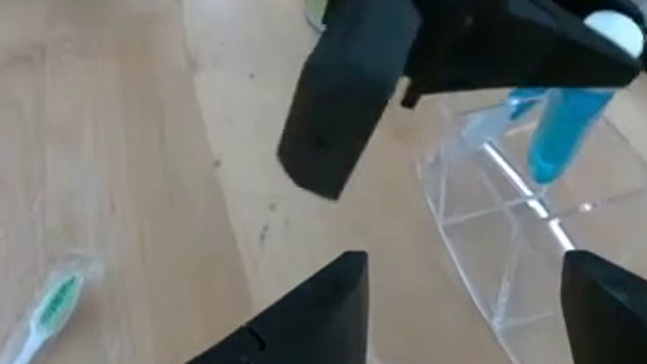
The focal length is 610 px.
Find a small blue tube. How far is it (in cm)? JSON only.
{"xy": [576, 107], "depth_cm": 23.7}
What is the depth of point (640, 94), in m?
0.411
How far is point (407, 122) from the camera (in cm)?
38.8
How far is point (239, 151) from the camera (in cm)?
36.6
